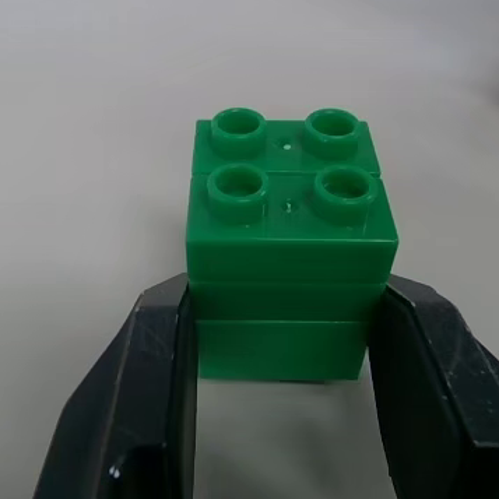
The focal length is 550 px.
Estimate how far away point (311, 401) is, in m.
0.099
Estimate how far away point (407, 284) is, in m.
0.092
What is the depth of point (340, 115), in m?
0.096
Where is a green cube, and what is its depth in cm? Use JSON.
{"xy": [290, 241], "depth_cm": 8.1}
